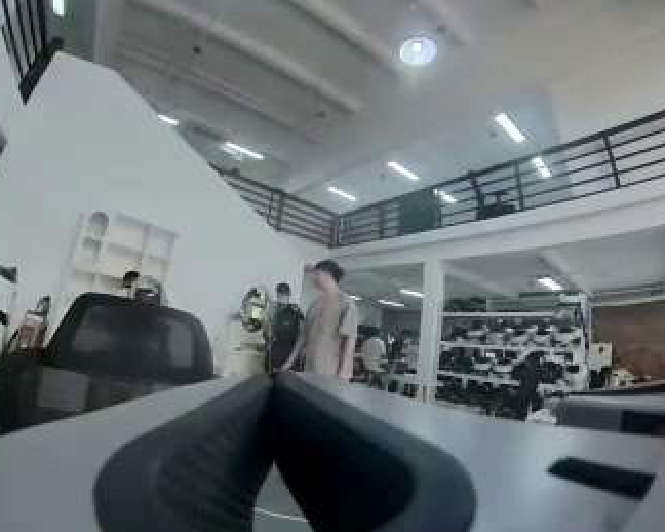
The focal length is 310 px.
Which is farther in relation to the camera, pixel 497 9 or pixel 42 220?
pixel 497 9

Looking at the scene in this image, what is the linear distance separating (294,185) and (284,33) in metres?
4.248

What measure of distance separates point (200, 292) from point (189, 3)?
515.2cm

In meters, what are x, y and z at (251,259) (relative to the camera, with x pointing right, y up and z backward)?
(-1.006, 0.065, -3.808)

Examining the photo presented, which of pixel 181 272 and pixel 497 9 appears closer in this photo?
pixel 181 272

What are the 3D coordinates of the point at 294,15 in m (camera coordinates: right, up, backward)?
(-0.505, 4.450, -4.469)

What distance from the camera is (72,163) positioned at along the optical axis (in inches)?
95.36

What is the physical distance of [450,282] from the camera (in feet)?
18.075

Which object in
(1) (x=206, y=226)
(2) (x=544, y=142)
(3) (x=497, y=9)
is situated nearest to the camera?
(1) (x=206, y=226)

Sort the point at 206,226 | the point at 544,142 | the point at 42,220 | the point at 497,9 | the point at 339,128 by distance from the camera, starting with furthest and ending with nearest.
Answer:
the point at 339,128 → the point at 544,142 → the point at 497,9 → the point at 206,226 → the point at 42,220

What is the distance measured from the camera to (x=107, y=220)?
2.594 meters

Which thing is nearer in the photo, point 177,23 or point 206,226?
point 206,226

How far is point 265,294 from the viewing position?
3871 mm

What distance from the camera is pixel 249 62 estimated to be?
17.532ft

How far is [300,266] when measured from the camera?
4.364m

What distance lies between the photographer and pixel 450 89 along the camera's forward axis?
17.300 feet

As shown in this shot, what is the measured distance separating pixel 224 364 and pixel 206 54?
227.24 inches

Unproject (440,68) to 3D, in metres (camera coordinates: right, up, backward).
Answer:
(2.239, 3.698, -5.300)

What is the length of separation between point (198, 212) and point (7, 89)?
2.429 meters

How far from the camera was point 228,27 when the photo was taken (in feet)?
14.827

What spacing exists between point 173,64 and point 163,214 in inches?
175.35

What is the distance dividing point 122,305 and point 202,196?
124.81 inches

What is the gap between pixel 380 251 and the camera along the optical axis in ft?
18.823
